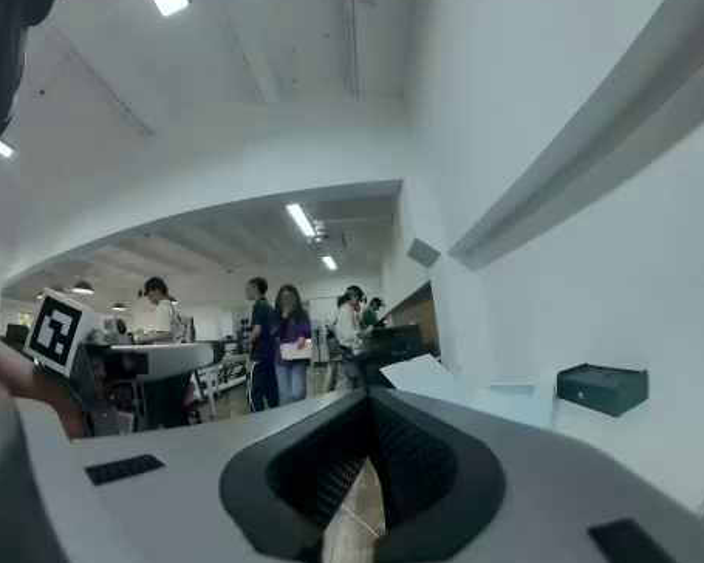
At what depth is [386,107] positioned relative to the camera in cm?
181.8

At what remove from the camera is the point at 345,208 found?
12.526 feet

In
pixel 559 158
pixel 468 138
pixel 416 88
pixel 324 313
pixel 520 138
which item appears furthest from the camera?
pixel 324 313

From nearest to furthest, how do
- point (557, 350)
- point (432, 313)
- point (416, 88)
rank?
point (557, 350) → point (416, 88) → point (432, 313)

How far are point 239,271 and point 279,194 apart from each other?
14.549 feet

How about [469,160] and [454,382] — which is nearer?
[454,382]

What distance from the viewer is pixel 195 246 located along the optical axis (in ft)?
15.771

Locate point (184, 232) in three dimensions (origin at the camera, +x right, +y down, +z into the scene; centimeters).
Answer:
(-343.6, -98.1, 426.4)

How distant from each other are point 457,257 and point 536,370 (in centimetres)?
81.8

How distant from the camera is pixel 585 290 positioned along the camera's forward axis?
547 mm

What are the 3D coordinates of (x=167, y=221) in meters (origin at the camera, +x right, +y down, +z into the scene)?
(-1.757, -0.555, 1.907)

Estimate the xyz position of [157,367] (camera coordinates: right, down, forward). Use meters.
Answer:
(-0.162, 0.071, 0.159)

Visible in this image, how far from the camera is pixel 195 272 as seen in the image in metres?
5.637

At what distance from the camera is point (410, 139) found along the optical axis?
1.733 metres

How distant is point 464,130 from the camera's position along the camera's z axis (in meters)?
0.912

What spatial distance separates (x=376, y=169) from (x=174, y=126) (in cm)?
236.3

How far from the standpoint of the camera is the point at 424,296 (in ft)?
8.829

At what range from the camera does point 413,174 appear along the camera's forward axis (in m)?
1.581

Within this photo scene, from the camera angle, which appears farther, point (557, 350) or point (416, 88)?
point (416, 88)

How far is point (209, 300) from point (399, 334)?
5673 mm

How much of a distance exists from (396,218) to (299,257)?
2.979 m

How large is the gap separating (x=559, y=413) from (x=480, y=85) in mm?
1187

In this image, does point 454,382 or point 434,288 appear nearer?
point 454,382
